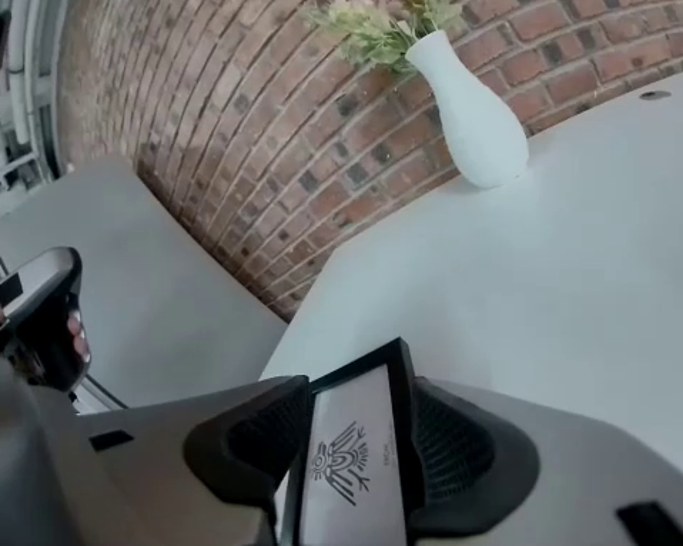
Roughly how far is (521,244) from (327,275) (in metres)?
0.365

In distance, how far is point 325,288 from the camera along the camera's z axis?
0.418 meters

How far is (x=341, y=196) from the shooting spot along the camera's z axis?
1.587ft

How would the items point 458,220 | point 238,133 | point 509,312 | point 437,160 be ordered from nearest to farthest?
point 509,312, point 458,220, point 437,160, point 238,133

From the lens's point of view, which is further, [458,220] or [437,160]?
[437,160]

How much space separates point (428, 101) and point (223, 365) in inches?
32.02

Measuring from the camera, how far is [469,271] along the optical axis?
0.618ft

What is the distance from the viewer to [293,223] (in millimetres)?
579

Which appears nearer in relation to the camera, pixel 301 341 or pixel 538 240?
pixel 538 240

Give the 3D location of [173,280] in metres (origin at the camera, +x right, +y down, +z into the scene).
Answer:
(-0.502, 0.023, 0.563)

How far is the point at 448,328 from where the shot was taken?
6.38 inches

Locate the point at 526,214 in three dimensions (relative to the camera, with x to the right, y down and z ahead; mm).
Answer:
(195, -62, 180)

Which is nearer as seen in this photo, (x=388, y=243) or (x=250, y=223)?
(x=388, y=243)

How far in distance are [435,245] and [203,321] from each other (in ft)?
2.131

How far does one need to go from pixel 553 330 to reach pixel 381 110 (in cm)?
42.2

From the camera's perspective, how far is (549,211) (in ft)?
0.518

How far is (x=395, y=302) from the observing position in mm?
238

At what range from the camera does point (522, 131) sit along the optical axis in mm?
200

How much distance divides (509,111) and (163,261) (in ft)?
2.806

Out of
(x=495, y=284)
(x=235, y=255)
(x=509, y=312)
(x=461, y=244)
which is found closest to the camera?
(x=509, y=312)

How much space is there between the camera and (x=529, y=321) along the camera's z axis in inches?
4.54

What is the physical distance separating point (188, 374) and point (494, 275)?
701 millimetres

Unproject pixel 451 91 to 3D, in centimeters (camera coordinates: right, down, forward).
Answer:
(13.5, -23.0, 20.4)
